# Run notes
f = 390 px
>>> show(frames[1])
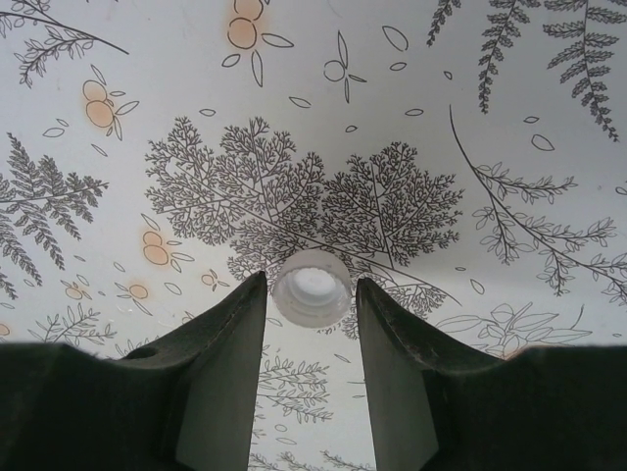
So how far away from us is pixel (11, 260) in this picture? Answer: 17.8 centimeters
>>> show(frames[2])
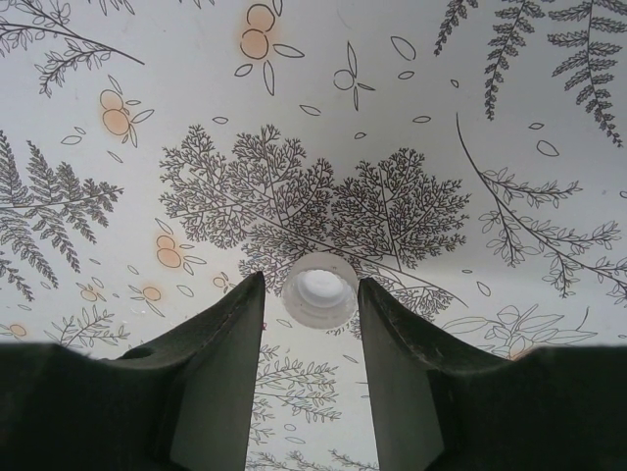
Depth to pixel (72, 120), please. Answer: 14.7 centimeters
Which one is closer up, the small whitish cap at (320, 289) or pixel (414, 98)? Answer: pixel (414, 98)
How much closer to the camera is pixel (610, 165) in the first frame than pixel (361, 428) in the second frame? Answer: 8.0 centimeters
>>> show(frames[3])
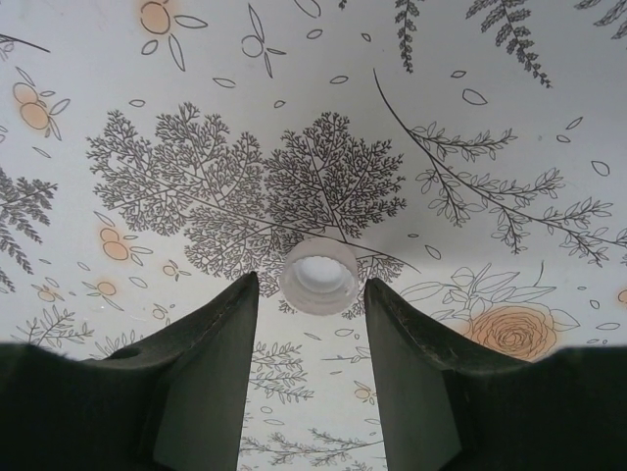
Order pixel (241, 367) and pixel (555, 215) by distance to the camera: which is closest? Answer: pixel (241, 367)
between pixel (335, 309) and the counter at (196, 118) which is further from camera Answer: pixel (335, 309)
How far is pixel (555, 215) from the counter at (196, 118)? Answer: 13.5 centimeters
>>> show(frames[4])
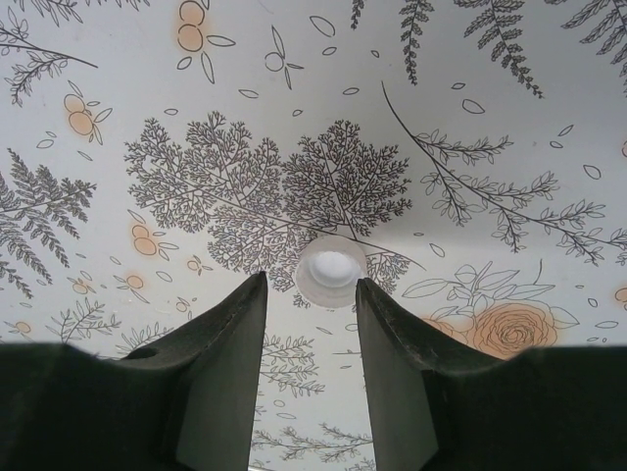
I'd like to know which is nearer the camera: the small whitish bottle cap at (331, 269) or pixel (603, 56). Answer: pixel (603, 56)
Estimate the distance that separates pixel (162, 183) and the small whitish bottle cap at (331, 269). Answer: 8.4 centimeters
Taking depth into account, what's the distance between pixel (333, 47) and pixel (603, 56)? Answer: 8.8 centimeters
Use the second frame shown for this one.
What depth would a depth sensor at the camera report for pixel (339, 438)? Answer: 21.4 centimeters
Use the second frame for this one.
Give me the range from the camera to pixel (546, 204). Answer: 13.9 centimeters
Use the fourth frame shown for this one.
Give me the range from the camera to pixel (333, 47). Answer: 13.4 centimeters
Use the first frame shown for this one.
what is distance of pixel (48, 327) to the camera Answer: 19.6 centimeters
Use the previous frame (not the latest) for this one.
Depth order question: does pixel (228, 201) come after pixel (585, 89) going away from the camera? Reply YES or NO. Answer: YES
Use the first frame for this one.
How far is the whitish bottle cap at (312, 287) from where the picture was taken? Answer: 15.3 centimeters
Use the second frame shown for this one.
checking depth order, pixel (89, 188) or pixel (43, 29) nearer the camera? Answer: pixel (43, 29)
